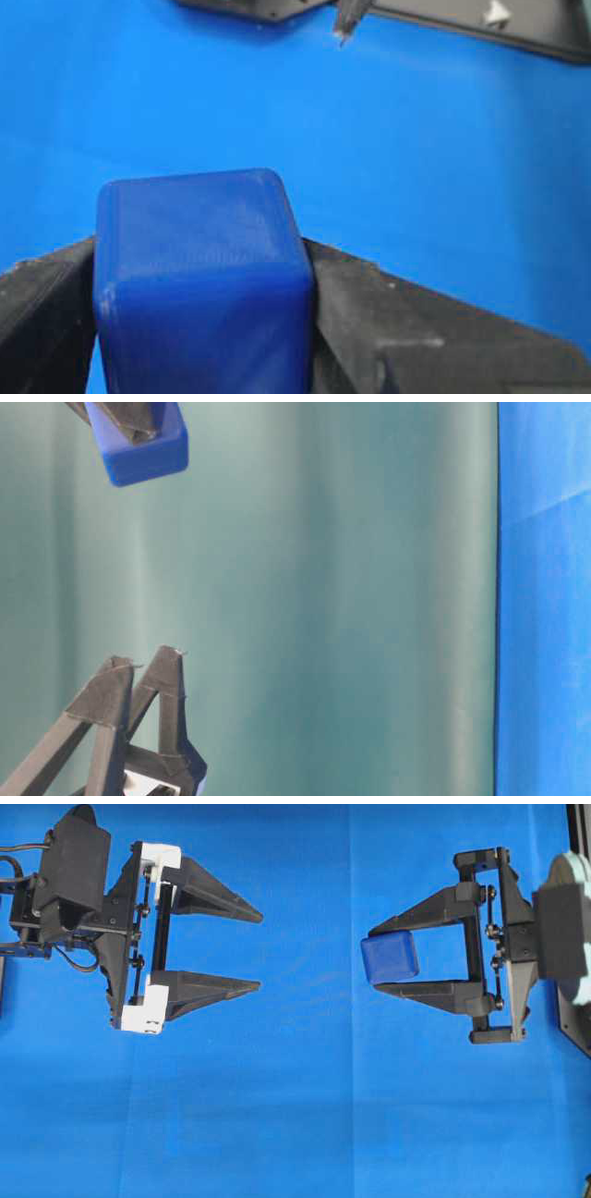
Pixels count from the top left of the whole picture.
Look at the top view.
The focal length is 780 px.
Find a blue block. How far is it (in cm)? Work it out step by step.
Pixel: (203, 304)
Opposite edges: (95, 316), (313, 297)
Apparent size = √((313 - 95)² + (316 - 297)²) = 219 px
Physical size ≈ 3.3 cm
Depth = focal length · physical size / apparent size = 780 · 3.3 / 219 = 11.8 cm
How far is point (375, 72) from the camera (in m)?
0.664
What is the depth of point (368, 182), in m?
0.595
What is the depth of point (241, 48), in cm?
65.1
